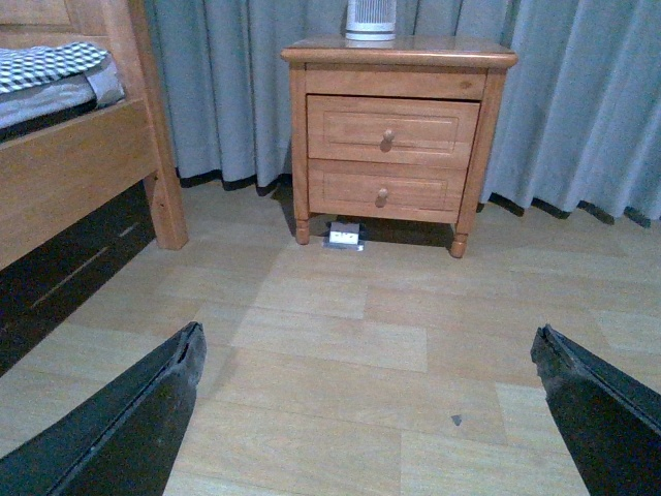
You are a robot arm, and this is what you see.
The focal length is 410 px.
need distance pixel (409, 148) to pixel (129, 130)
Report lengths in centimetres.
Straight line: 59.9 cm.
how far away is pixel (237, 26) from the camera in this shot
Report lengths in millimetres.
The camera is 1119 mm from pixel (237, 26).
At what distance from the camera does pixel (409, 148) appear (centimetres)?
The camera is 93.9 cm from pixel (409, 148).
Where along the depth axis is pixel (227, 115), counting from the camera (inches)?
Pixel (227, 115) sits about 48.8 in away.
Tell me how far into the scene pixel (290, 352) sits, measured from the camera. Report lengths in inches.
It's roughly 31.5 in from the lens.
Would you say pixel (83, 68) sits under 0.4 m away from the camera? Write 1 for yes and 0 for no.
0
